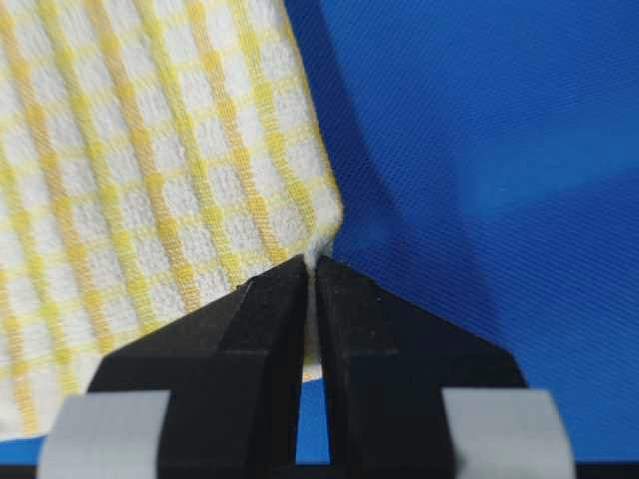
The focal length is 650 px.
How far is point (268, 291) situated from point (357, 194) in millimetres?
63

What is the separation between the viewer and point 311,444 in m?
0.192

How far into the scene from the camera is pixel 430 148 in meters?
0.177

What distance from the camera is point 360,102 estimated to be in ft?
0.585

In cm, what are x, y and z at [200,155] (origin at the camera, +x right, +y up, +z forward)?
(-3.2, 2.6, 18.1)

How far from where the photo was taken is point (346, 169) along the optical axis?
0.180 meters

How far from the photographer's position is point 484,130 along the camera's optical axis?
17.6 centimetres

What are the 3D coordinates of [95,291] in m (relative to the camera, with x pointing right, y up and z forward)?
(-0.061, -0.012, 0.180)

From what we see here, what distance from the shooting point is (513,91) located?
175mm

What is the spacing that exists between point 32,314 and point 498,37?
0.488ft

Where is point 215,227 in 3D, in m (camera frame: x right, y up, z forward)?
(-0.028, 0.006, 0.180)

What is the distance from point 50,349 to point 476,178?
0.416 feet

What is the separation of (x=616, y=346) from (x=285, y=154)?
104 mm

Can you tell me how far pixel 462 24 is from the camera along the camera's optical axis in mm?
175

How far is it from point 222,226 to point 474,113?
2.97 inches

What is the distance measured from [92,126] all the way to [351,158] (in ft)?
0.239

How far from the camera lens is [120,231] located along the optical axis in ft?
0.591

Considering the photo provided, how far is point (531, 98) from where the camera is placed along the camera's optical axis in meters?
0.174
